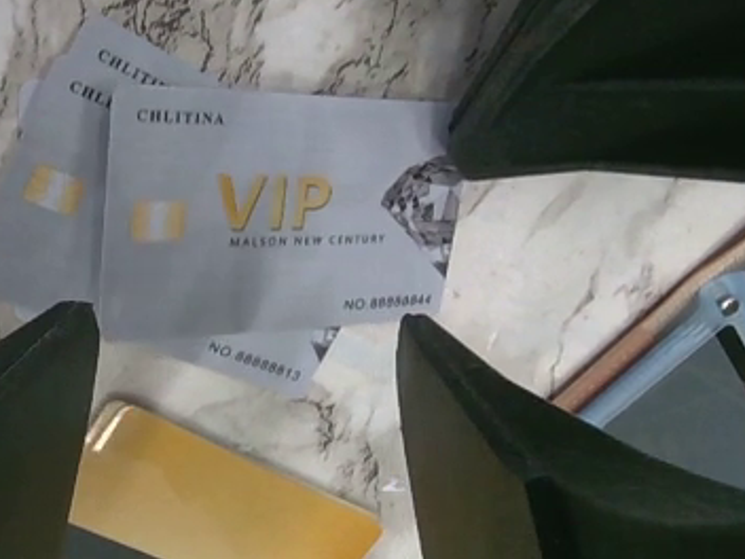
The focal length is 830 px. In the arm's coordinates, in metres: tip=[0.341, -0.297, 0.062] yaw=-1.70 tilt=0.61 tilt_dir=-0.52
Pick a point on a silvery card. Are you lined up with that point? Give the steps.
Silvery card: pixel (261, 210)
Where the gripper would land if it went straight down: (202, 262)
Gap right in the image ≈ 0.013 m
Gap up in the image ≈ 0.011 m
Image right, in the arm's axes = (cos(yaw), sin(yaw)) = (cos(-1.70), sin(-1.70)) = (-0.129, -0.992)
Image up, in the arm's axes = (-sin(yaw), cos(yaw)) = (0.992, -0.129)
Move = gap right · image right + gap up · image up = 0.013 · (-0.129, -0.992) + 0.011 · (0.992, -0.129) = (0.009, -0.014) m
Goal = tip + move = (0.341, -0.297) + (0.009, -0.014) = (0.350, -0.311) m
Length of the move = √(0.009² + (-0.014)²) = 0.017 m
Lined up (within 0.02 m)? 0.017 < 0.02, so yes
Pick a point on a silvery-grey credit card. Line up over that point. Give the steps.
Silvery-grey credit card: pixel (37, 236)
Where the gripper would land if it went straight down: (202, 262)
Gap right in the image ≈ -0.035 m
Gap up in the image ≈ 0.009 m
Image right, in the arm's axes = (cos(yaw), sin(yaw)) = (cos(-1.70), sin(-1.70)) = (-0.129, -0.992)
Image up, in the arm's axes = (-sin(yaw), cos(yaw)) = (0.992, -0.129)
Move = gap right · image right + gap up · image up = -0.035 · (-0.129, -0.992) + 0.009 · (0.992, -0.129) = (0.013, 0.034) m
Goal = tip + move = (0.341, -0.297) + (0.013, 0.034) = (0.354, -0.263) m
Length of the move = √(0.013² + 0.034²) = 0.036 m
Lined up before the move (within 0.02 m)? 0.036 ≥ 0.02, so no
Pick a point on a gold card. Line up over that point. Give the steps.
Gold card: pixel (200, 553)
Where the gripper would land if it went straight down: (202, 262)
Gap right in the image ≈ -0.003 m
Gap up in the image ≈ -0.083 m
Image right, in the arm's axes = (cos(yaw), sin(yaw)) = (cos(-1.70), sin(-1.70)) = (-0.129, -0.992)
Image up, in the arm's axes = (-sin(yaw), cos(yaw)) = (0.992, -0.129)
Move = gap right · image right + gap up · image up = -0.003 · (-0.129, -0.992) + (-0.083) · (0.992, -0.129) = (-0.082, 0.014) m
Goal = tip + move = (0.341, -0.297) + (-0.082, 0.014) = (0.259, -0.283) m
Length of the move = √((-0.082)² + 0.014²) = 0.083 m
Lined up before the move (within 0.02 m)? 0.083 ≥ 0.02, so no
